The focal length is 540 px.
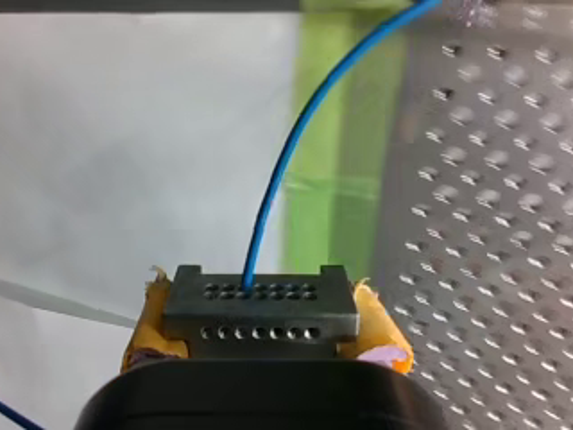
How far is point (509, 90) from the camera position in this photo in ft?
0.851

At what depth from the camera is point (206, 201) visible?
1.025 ft

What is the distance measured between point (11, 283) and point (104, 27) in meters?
0.200

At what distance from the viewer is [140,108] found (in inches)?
11.94

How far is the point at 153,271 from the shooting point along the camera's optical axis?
34.0 centimetres

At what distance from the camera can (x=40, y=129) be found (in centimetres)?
32.5

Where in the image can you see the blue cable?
(290, 144)

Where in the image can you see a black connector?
(262, 303)

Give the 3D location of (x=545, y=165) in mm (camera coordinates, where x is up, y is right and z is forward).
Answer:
(23, 123, 267)

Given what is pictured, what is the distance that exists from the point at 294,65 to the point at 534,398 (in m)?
0.226

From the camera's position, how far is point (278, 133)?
0.290m

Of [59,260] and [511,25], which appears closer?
[511,25]

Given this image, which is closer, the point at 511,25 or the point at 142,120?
the point at 511,25

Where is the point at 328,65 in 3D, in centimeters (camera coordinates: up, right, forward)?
(7.4, 2.1, 27.3)

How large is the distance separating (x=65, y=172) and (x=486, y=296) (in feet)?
0.842

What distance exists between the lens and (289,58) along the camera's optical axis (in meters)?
0.276

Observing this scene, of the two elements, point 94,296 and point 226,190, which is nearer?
point 226,190

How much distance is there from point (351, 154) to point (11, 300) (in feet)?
0.887

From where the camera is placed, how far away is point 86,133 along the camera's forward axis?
12.46 inches
